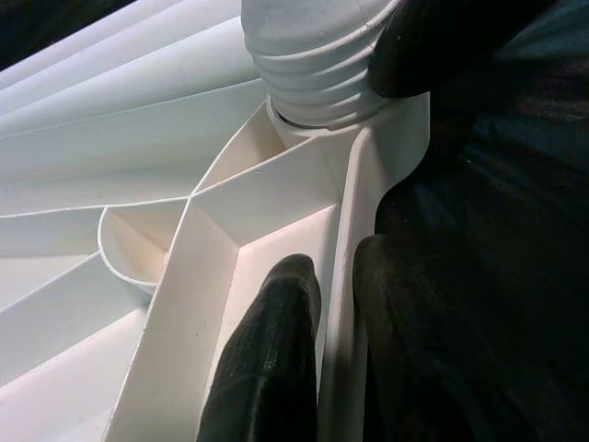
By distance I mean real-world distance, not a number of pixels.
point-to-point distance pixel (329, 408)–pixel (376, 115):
0.077 m.
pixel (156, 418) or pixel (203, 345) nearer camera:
Pixel (156, 418).
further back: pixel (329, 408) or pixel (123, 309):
Pixel (123, 309).
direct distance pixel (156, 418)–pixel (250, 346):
0.056 m.
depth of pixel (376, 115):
0.107 m.
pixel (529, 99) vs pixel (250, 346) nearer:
Pixel (250, 346).
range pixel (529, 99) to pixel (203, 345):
0.140 m.
